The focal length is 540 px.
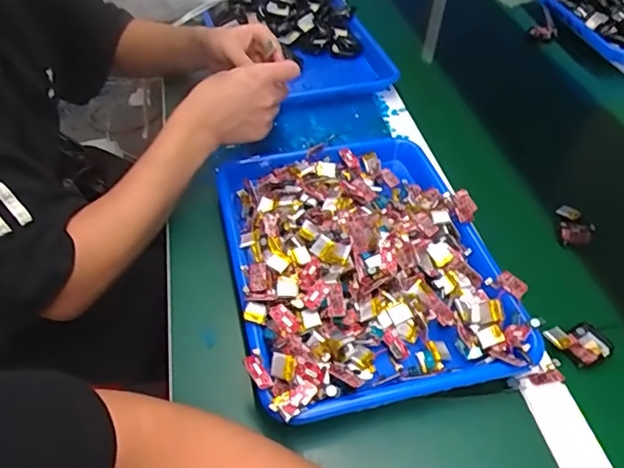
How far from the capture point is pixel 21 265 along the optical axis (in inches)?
19.08

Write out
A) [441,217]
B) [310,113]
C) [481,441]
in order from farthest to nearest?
1. [310,113]
2. [441,217]
3. [481,441]

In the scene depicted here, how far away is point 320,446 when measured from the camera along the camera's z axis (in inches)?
17.81

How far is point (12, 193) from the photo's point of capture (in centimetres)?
47.5

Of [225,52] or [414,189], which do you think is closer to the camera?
[414,189]

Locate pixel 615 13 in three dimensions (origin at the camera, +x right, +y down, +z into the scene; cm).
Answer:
(49.6, -36.0, 89.1)

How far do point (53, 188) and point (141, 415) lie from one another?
0.861 feet

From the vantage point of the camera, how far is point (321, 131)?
0.714 m

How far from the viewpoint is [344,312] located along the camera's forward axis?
479 millimetres

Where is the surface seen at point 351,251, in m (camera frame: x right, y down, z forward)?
(0.036, 0.016, 0.501)

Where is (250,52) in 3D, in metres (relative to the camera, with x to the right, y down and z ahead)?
(-0.077, -0.229, 0.685)

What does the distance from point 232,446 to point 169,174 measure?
29.8 centimetres

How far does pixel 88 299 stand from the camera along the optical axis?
1.838ft

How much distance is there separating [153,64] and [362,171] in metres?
0.401

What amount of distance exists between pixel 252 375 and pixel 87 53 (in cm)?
55.5

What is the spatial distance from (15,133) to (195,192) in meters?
0.202

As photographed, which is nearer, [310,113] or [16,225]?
[16,225]

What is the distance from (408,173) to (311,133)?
0.461 feet

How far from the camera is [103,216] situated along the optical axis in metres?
0.550

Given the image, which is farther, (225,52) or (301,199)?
(225,52)

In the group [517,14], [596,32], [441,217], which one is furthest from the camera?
[517,14]

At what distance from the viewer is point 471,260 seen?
1.795 ft

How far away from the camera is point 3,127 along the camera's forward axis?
0.501 metres
